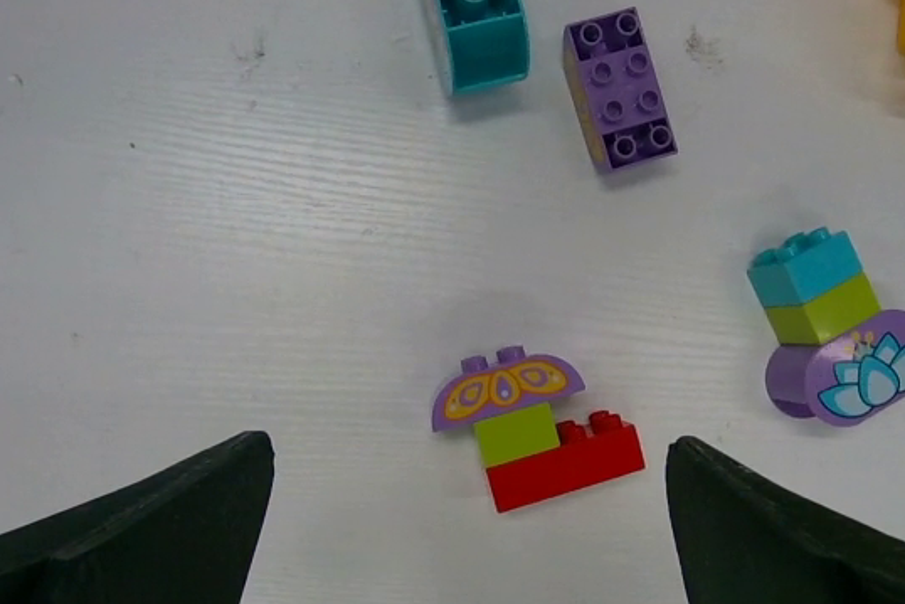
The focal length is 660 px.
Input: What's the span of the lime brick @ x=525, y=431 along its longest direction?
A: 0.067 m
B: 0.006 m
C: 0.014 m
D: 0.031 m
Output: D
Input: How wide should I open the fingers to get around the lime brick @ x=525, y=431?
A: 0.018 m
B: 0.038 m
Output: A
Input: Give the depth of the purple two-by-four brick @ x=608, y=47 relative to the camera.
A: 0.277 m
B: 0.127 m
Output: A
